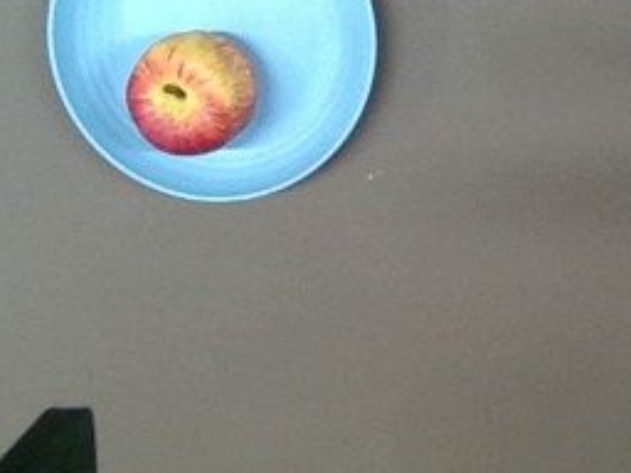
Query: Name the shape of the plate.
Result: Round.
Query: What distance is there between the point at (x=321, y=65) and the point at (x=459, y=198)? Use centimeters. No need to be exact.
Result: 12cm
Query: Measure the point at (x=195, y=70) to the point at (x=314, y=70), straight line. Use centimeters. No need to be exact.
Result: 8cm
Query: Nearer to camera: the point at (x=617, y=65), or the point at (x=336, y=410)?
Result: The point at (x=617, y=65)
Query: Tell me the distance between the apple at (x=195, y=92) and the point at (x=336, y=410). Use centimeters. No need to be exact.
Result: 25cm
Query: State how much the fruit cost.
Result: The photo can't show what the fruit cost, so I can't tell.
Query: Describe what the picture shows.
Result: A red and yellow apple sits on a light blue plate on a plain grayish-brown surface, with a dark object poking in at the bottom left corner.
